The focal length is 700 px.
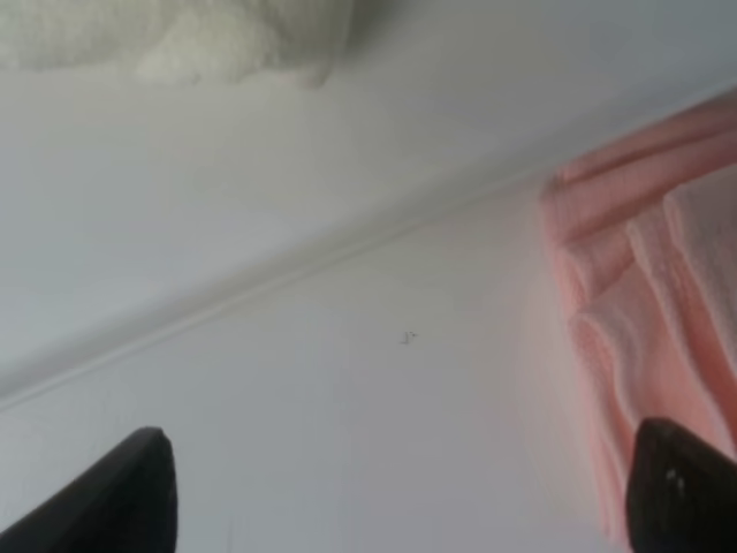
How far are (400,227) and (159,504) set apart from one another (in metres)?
0.102

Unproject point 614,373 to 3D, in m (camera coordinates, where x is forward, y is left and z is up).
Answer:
(0.213, -0.072, -0.028)

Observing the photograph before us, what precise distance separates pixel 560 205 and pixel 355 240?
5.8cm

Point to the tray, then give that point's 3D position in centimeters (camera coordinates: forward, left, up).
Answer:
[287, 163], at (17.6, 2.2, 3.0)

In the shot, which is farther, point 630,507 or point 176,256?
point 176,256

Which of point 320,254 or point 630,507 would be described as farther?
point 320,254

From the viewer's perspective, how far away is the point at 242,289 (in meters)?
0.187

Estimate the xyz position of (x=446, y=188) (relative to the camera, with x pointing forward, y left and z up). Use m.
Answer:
(0.189, -0.019, 0.025)

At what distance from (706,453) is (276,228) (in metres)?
0.115

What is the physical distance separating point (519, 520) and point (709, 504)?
5.52 inches

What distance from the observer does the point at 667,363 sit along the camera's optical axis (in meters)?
0.212

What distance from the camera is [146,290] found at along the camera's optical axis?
180mm

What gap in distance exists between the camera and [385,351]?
202 mm

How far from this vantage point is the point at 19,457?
0.622 feet

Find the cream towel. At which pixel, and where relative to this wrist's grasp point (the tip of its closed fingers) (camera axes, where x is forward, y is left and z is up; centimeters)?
(174, 39), offset (0.0, 3.9, 7.2)

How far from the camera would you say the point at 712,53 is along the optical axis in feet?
0.603

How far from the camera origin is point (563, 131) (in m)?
0.186

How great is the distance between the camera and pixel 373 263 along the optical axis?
0.194 metres
